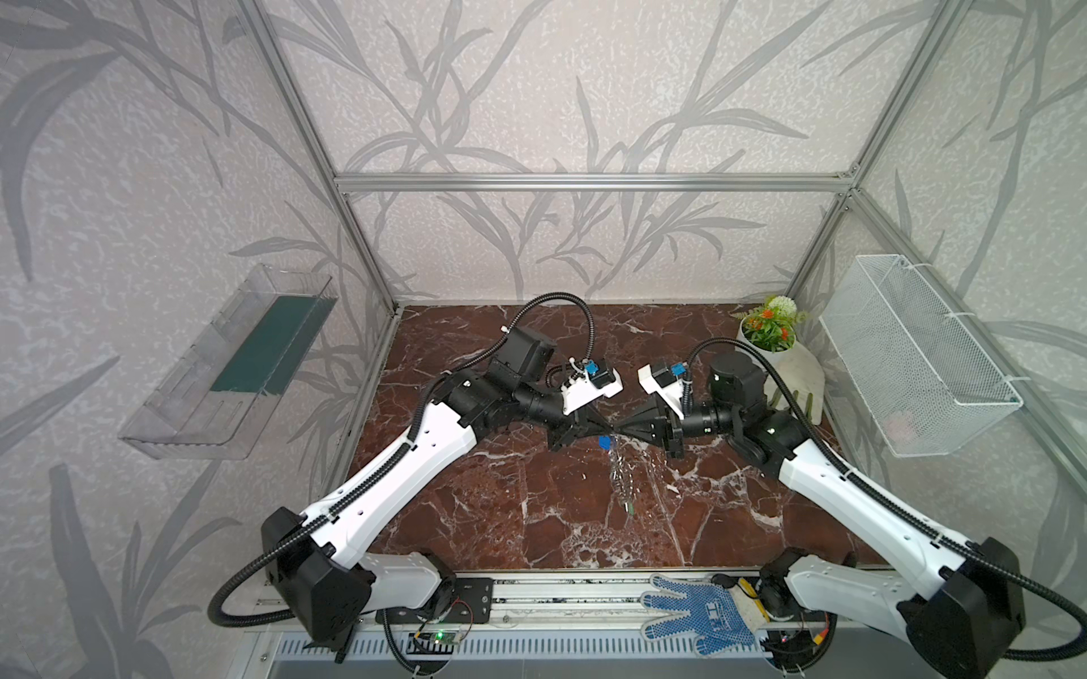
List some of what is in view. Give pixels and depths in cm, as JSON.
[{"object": "blue dotted work glove", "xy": [731, 619], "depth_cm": 71.8}, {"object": "green circuit board", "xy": [443, 636], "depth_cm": 71.7}, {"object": "white wire mesh basket", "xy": [928, 381], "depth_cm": 64.6}]
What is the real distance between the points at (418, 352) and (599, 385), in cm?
72.0
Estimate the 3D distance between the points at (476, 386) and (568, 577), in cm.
48.7
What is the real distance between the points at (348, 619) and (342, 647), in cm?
36.3
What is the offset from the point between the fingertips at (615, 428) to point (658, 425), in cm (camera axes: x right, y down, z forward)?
6.1, -1.3, -3.9
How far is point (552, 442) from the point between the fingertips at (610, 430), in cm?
10.7
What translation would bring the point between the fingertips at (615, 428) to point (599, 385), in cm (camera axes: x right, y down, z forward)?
-3.0, -7.8, -8.1
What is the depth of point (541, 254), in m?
1.157
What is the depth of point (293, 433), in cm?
85.7
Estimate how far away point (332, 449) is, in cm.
98.4
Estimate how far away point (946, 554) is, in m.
0.415
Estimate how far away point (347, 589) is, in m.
0.417
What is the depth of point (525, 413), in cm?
58.5
